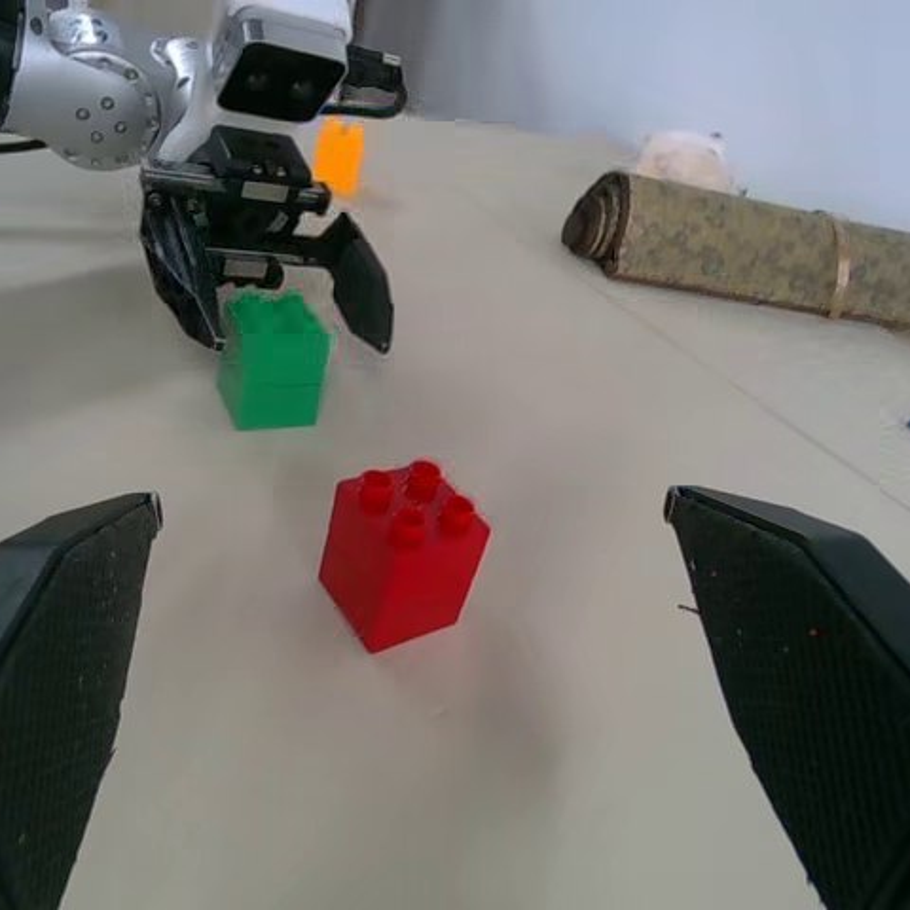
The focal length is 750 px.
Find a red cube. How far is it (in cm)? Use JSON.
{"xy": [404, 552], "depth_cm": 18.0}
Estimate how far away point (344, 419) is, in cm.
28.8
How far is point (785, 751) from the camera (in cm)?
7.5
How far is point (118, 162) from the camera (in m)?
0.339
